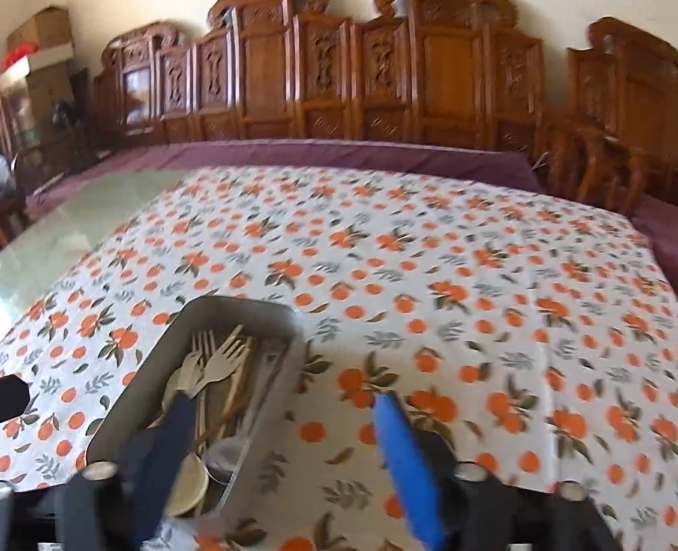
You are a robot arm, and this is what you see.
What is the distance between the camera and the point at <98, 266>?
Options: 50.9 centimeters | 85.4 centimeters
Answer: 50.9 centimeters
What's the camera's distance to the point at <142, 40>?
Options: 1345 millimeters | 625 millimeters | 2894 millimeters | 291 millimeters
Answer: 1345 millimeters
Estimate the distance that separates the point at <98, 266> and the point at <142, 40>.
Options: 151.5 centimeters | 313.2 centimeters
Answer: 151.5 centimeters
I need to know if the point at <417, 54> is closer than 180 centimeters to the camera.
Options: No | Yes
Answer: Yes
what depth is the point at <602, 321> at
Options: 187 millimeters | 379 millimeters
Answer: 379 millimeters
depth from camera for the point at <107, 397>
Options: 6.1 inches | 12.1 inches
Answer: 12.1 inches
